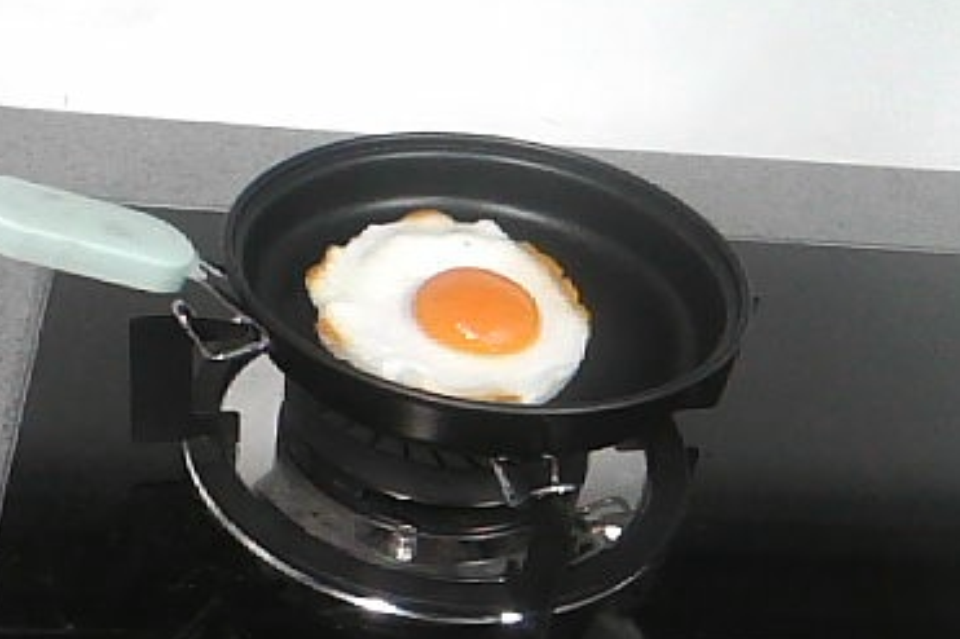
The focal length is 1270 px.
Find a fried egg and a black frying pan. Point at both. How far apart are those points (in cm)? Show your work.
Fried egg: at (448, 306), depth ~ 39.4 cm
Black frying pan: at (655, 272), depth ~ 43.1 cm
Offset across the image ~ 7.6 cm
Depth offset = 43.1 - 39.4 = 3.7 cm
Straight-line distance = sqrt(offset across the image**2 + depth offset**2) = sqrt(7.6**2 + 3.7**2) = 8.5 cm
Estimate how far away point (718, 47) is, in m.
0.658
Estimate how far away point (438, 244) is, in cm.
42.6
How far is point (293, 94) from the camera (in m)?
0.662
